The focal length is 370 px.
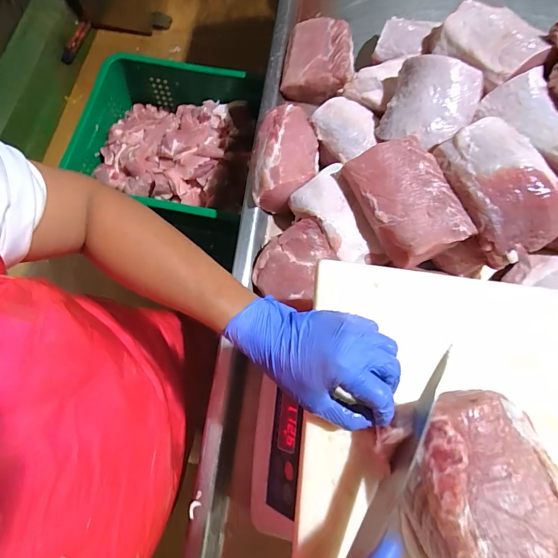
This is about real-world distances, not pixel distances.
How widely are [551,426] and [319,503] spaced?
0.241 m

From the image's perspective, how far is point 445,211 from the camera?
0.510m

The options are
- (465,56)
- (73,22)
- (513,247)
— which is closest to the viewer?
(513,247)

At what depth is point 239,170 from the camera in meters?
0.789

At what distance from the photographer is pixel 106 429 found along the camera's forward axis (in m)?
0.260

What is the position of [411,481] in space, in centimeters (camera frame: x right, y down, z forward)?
(10.2, 15.7, 32.1)

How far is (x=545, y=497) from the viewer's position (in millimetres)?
308

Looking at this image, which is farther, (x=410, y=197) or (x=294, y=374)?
(x=410, y=197)

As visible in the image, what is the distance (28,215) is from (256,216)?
1.206ft

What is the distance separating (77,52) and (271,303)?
1.861 meters

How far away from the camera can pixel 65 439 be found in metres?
0.219

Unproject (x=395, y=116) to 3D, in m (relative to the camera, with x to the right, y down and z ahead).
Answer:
(0.176, -0.249, 0.561)

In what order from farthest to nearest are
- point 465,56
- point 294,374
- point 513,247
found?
point 465,56
point 513,247
point 294,374

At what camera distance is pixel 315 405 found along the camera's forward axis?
1.110 feet

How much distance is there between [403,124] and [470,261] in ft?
0.727

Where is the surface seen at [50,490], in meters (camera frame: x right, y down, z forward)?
(-0.126, 0.115, 0.205)

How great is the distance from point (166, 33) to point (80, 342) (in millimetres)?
1846

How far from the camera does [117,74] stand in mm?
753

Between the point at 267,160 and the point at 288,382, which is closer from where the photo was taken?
the point at 288,382

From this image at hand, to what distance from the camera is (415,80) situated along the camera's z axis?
549mm

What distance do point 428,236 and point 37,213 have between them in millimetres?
445

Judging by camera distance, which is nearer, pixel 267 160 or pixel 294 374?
pixel 294 374

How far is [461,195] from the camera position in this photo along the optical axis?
511 mm
